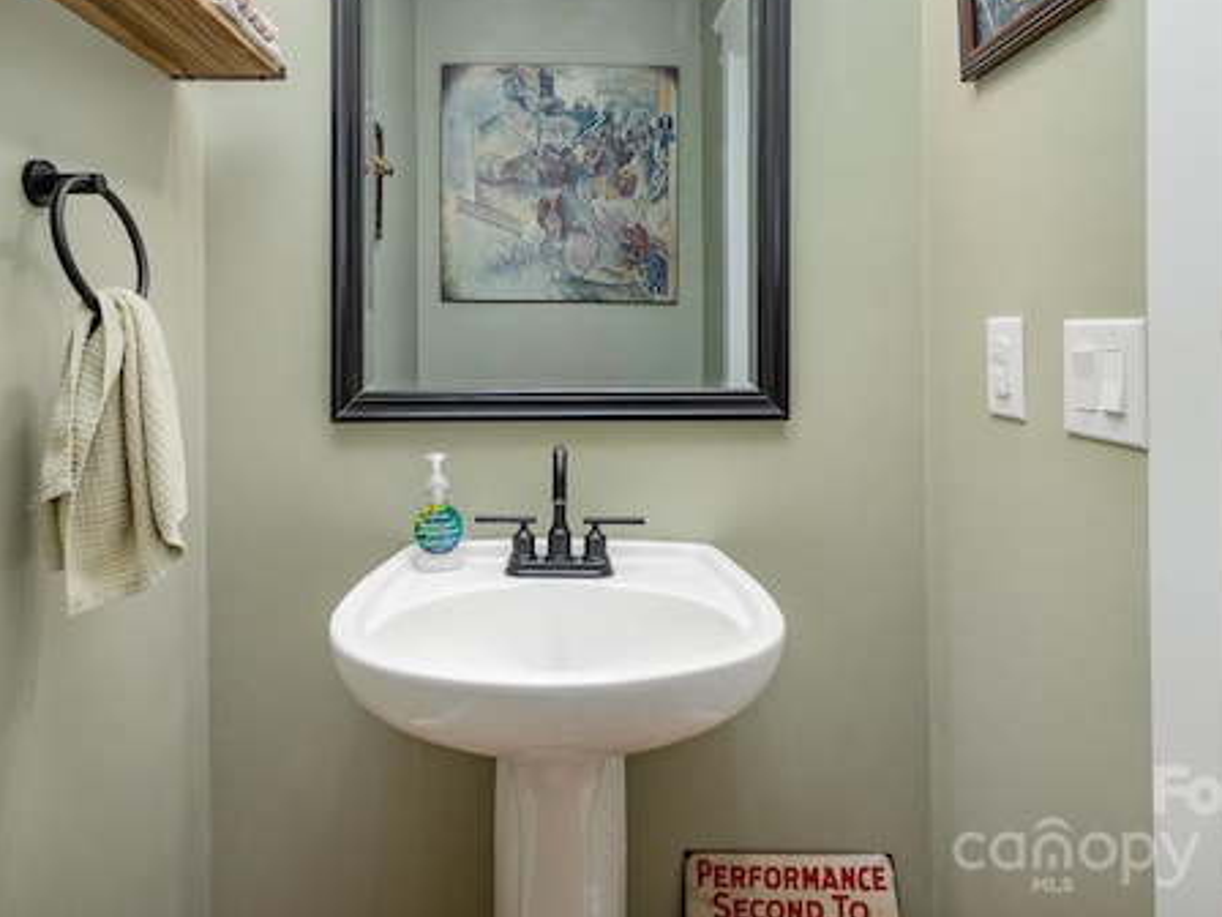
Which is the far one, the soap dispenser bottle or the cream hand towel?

soap dispenser bottle

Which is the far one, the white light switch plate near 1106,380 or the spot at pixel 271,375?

spot at pixel 271,375

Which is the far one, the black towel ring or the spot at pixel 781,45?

spot at pixel 781,45

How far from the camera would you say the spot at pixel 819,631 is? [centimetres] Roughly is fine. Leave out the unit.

133

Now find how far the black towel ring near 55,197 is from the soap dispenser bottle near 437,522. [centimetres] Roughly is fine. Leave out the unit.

59

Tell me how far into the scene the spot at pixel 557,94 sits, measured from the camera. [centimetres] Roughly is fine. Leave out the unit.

134

